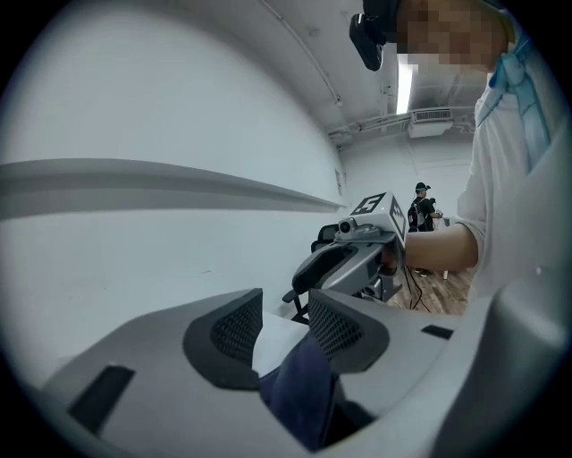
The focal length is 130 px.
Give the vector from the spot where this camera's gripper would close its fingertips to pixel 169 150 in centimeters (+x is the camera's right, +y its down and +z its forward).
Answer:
(-47.8, -36.8, 29.4)

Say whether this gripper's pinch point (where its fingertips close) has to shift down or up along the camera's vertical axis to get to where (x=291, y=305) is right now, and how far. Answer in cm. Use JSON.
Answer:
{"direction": "down", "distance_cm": 73.5}

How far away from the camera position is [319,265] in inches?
7.24

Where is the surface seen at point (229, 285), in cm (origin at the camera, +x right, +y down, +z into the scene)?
(-34.1, 35.7, 75.7)

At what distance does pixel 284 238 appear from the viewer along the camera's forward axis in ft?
4.067

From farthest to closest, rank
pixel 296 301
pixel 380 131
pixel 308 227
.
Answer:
pixel 380 131, pixel 308 227, pixel 296 301

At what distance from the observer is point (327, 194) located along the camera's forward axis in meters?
1.893

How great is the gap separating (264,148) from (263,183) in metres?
0.278

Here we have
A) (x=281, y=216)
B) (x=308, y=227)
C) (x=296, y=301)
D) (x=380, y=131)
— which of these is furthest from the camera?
(x=380, y=131)

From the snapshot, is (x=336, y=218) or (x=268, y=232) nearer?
(x=268, y=232)

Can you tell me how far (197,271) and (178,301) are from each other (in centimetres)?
18.5

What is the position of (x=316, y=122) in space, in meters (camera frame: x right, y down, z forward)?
(0.563, -1.847, 1.988)

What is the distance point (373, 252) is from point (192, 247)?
0.747 m

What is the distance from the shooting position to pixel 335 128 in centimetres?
231.3

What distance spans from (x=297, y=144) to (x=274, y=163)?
1.807ft

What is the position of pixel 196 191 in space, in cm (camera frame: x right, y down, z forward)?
(-48.1, -19.5, 64.3)

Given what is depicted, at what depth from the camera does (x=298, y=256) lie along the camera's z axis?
1.421m

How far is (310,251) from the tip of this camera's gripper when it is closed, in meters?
1.586

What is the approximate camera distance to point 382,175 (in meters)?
2.631

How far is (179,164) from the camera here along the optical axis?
1.447ft

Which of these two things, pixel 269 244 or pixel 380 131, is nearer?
pixel 269 244

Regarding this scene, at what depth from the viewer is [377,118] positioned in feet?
6.238

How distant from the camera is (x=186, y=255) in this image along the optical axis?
1.902 ft

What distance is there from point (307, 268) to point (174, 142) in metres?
0.691

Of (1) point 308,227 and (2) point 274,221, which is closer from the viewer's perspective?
(2) point 274,221

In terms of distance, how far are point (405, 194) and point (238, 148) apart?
3.472 meters

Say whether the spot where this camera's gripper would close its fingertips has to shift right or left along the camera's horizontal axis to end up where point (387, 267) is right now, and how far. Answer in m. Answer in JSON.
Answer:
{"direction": "right", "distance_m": 0.136}
